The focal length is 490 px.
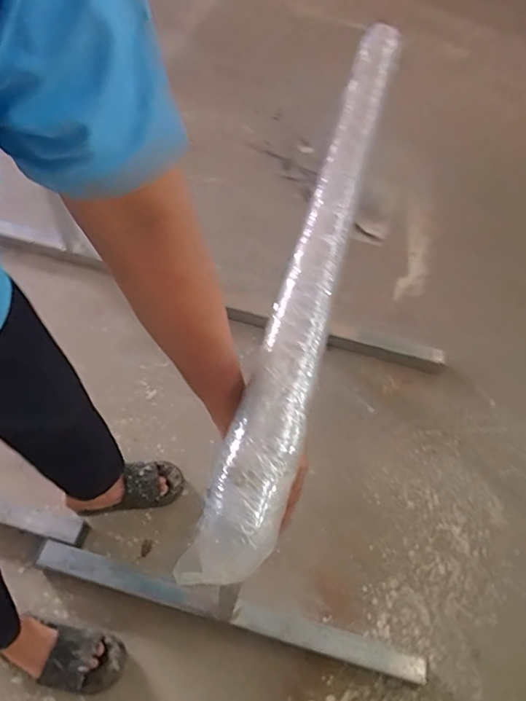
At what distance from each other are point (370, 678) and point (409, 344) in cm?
78.8

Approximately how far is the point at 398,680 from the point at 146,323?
2.952 feet

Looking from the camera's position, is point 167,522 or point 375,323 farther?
point 375,323

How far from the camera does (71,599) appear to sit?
988 mm

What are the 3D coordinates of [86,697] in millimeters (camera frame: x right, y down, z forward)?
(-323, 634, 895)

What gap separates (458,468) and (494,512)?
0.387ft

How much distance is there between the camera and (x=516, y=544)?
1080mm

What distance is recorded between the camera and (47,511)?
1040 mm

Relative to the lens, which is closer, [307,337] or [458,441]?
[307,337]

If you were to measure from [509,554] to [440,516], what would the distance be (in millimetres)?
157

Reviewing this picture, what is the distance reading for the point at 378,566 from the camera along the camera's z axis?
105.0cm

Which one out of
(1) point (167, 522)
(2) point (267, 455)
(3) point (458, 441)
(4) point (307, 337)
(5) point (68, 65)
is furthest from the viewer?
(3) point (458, 441)

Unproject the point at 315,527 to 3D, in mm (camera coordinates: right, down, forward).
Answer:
(115, 389, 1080)

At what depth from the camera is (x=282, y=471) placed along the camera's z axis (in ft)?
1.196

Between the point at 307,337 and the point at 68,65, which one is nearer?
the point at 68,65

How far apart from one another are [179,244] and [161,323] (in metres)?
0.068

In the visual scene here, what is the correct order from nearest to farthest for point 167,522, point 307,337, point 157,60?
point 157,60 → point 307,337 → point 167,522

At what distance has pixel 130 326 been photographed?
1.351 meters

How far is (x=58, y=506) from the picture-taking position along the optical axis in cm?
105.7

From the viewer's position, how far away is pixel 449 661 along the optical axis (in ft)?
3.115

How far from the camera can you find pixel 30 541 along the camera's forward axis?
1.032 m

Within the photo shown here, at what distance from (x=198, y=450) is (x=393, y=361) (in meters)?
0.571

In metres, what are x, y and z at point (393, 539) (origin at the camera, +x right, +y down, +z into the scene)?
(0.287, 0.418, 1.082)
